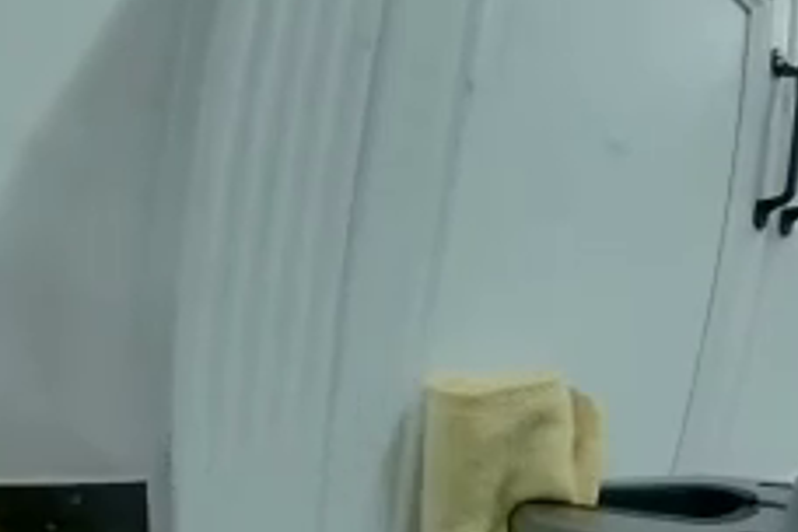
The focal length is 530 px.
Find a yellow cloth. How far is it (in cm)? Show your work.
Location: (505, 439)
Edges: (421, 487), (596, 493)
Span in pixels = √((596 - 421)² + (493 - 487)²) = 175 px
True span ≈ 7.0 cm
Depth = focal length × true span / span in pixels = 530 × 7.0 / 175 = 21.2 cm
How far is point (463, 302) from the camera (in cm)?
20.8
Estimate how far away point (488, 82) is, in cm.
19.2
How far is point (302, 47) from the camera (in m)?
0.149
